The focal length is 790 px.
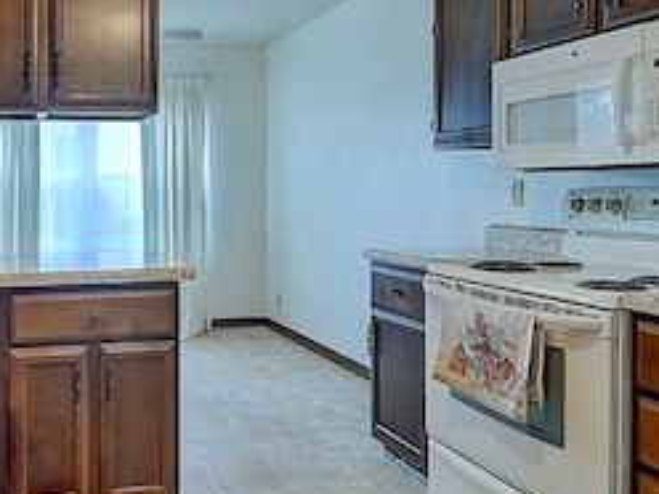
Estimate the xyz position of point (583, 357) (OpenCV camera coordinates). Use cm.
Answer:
(65, 29, 224)

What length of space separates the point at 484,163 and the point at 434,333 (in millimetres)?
1211

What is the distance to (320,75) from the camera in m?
5.58

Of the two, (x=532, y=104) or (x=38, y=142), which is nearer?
(x=532, y=104)

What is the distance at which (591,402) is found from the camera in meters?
2.23

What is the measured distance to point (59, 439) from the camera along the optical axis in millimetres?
2557

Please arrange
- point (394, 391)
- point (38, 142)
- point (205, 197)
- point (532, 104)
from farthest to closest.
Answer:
point (205, 197) → point (38, 142) → point (394, 391) → point (532, 104)

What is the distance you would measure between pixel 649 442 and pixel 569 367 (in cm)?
26

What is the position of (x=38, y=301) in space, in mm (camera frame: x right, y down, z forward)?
(-957, 178, 2490)

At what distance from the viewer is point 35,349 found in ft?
8.20

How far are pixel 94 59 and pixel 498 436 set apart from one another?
1.90m

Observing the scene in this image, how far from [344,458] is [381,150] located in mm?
1983

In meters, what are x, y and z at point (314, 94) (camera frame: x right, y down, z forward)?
(-0.13, -1.09, 5.69)

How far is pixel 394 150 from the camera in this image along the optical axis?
465 centimetres

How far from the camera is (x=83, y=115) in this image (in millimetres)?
2878

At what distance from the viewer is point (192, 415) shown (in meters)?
4.10

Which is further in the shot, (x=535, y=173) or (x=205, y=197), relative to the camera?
(x=205, y=197)

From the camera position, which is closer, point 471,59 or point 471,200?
point 471,59

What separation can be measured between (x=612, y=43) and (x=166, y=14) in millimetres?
3472

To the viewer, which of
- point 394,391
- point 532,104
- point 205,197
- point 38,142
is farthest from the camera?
point 205,197

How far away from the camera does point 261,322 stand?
6710 mm

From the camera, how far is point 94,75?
2.83 meters

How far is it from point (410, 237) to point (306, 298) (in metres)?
1.59
